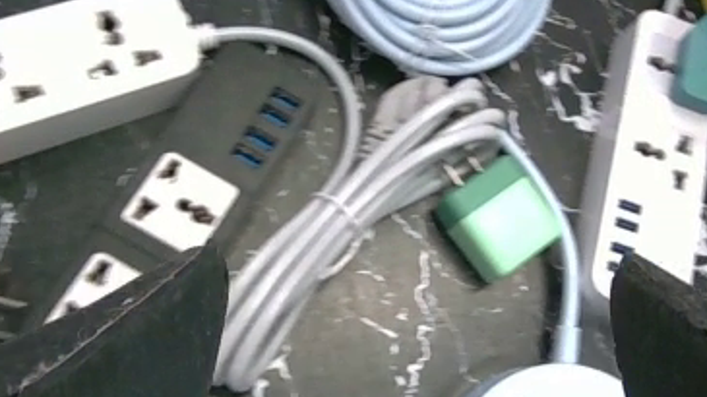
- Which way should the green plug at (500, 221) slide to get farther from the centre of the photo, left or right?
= right
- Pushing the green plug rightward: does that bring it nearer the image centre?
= no
